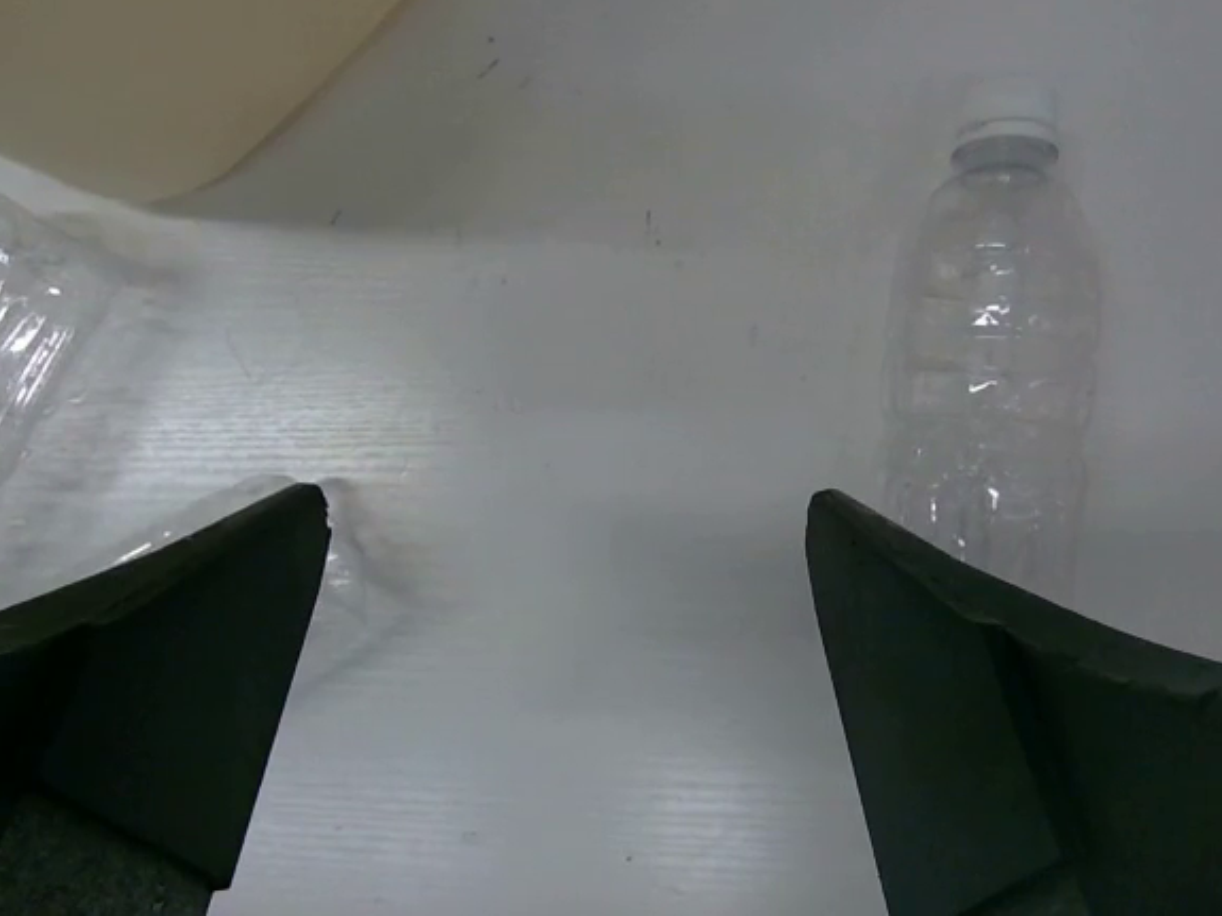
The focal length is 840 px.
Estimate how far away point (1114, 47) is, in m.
0.314
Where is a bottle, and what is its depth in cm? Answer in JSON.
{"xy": [993, 319], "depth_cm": 30.5}
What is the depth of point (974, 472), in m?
0.300
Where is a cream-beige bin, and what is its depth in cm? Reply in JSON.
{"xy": [120, 43], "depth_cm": 22.0}
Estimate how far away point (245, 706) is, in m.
0.117
